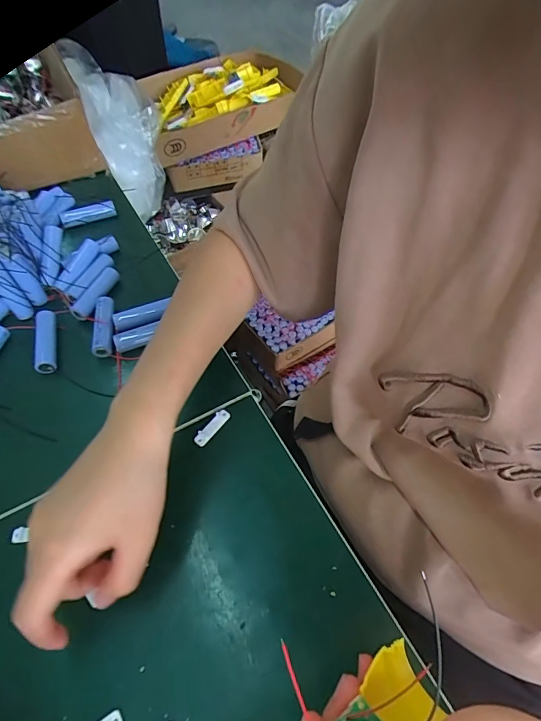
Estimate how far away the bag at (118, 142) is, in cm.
77.5
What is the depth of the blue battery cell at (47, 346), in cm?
39.9
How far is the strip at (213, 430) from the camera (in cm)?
35.3
